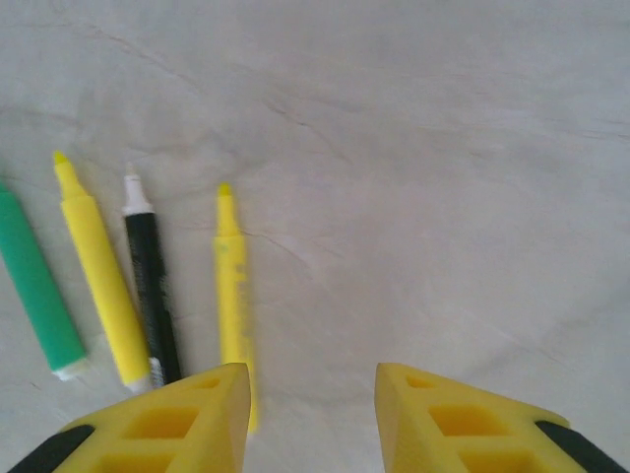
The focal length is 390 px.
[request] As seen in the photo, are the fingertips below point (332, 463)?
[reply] No.
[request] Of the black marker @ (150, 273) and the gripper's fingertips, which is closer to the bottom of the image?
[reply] The gripper's fingertips.
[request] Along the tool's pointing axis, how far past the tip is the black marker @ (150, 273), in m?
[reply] 0.090m.
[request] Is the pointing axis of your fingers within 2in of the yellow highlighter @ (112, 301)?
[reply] No.
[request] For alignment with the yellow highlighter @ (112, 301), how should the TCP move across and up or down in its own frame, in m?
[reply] 0.094m left, then 0.035m down.
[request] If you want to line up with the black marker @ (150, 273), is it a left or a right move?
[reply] Left.
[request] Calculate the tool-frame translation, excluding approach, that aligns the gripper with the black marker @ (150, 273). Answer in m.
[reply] 0.077m left, then 0.024m down.
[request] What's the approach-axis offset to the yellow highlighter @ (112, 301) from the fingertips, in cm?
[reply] 8.3cm.
